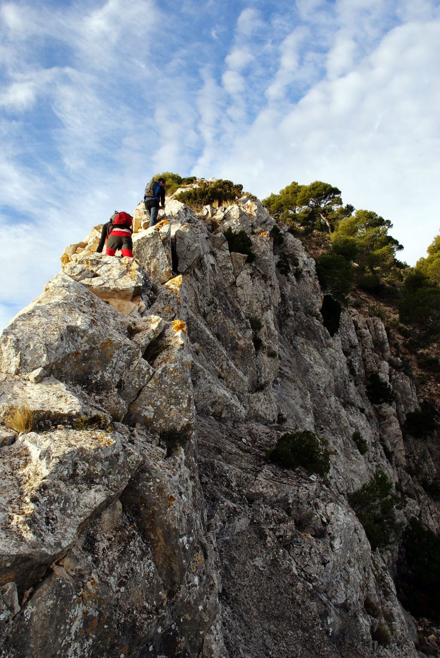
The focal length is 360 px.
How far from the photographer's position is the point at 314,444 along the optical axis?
41.8 ft

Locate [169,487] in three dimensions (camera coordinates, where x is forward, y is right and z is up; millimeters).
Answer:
(6578, -928, -2917)

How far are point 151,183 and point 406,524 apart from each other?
79.4 feet

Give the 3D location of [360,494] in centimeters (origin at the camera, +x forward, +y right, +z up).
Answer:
(1677, 659, -774)

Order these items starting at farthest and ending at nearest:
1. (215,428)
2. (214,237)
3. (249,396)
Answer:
(214,237) > (249,396) > (215,428)

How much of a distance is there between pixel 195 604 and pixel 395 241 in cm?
5678

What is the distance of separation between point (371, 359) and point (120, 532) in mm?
30136

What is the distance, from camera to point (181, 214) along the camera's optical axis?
17984mm

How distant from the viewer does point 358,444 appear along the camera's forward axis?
72.9 feet

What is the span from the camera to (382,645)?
9.69 m

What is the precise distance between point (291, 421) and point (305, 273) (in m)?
15.1

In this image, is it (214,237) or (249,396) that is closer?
(249,396)

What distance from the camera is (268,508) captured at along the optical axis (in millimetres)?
9719

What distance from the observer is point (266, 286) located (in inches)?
860

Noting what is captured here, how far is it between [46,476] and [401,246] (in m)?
59.4

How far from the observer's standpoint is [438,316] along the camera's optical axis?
3662 centimetres

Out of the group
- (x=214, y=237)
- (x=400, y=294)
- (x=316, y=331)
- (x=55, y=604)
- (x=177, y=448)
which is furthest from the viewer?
(x=400, y=294)

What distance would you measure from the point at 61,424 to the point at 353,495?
1525 centimetres

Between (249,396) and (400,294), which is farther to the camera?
(400,294)

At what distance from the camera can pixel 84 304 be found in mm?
8016

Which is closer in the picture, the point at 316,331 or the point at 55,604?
the point at 55,604

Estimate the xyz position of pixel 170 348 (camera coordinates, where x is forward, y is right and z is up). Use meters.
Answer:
(8.62, -1.19, -0.47)

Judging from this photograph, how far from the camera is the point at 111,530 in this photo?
224 inches
